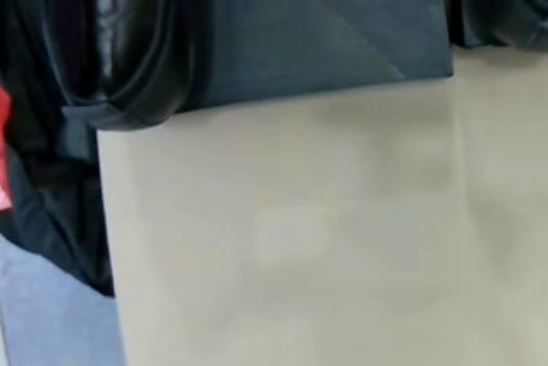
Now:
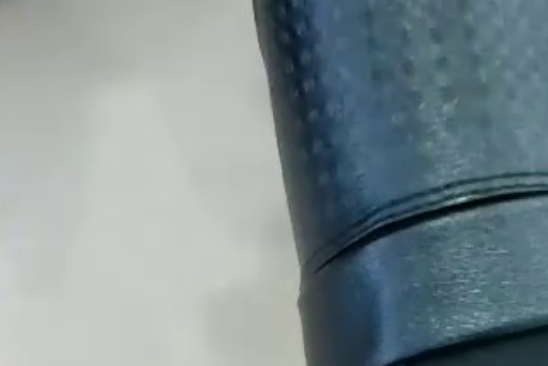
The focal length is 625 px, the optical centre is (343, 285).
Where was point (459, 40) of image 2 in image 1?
out of view
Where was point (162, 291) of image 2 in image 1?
out of view
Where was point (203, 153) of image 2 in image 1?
out of view
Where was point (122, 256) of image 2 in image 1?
out of view
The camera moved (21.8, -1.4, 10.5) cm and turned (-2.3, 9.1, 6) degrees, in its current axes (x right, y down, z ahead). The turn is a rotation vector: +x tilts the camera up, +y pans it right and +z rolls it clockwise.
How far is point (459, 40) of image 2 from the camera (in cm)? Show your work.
In image 1: out of view, so can't triangulate
Depth by eye ≈ 10.1 cm
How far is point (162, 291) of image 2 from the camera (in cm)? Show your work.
In image 1: out of view, so can't triangulate
Depth by eye ≈ 31.9 cm
